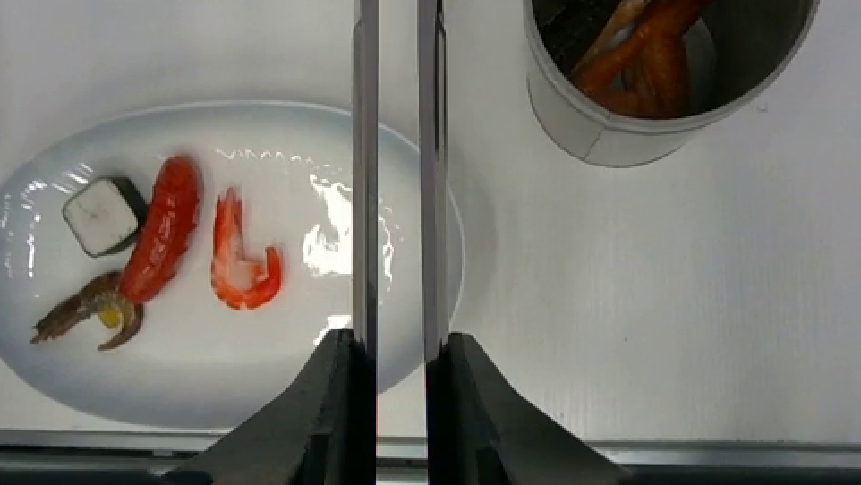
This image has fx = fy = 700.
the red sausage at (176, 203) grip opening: 2.6 centimetres
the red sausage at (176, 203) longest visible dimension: 9.3 centimetres
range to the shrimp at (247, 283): 43.1 centimetres
